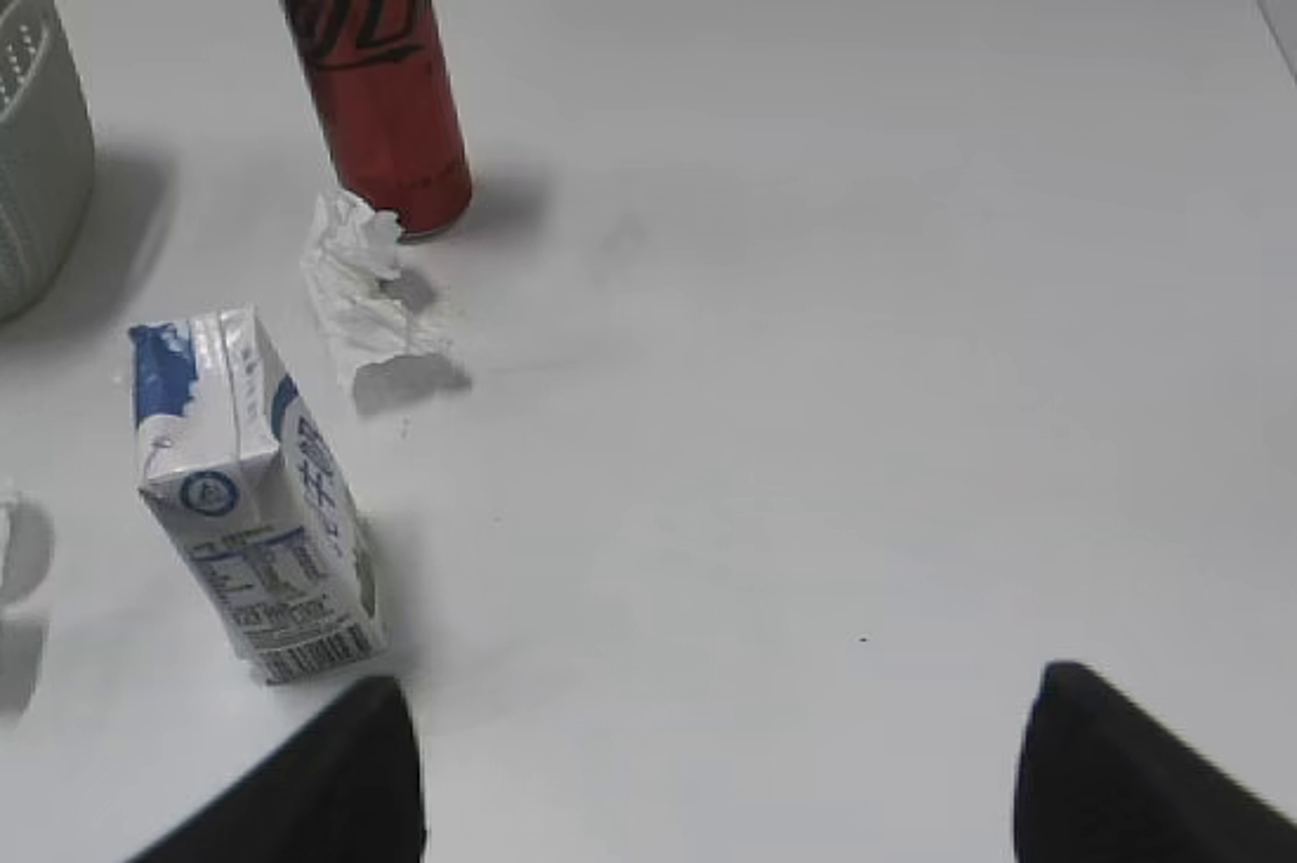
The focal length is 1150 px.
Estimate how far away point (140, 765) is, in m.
0.353
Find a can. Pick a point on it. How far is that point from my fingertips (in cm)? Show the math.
Where the fingertips would meet: pixel (727, 766), depth ≈ 12.1 cm
Can: pixel (383, 107), depth ≈ 46.0 cm
Ahead = object depth - fingertip depth = 46.0 - 12.1 = 33.9 cm
Right of the fingertips ≈ -13.9 cm
Down from the fingertips ≈ -19.0 cm
Total distance = sqrt(ahead^2 + right^2 + down^2) = sqrt(33.9^2 + (-13.9)^2 + (-19.0)^2) = 41.3 cm
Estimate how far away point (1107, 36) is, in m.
0.588
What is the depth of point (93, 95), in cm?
57.9
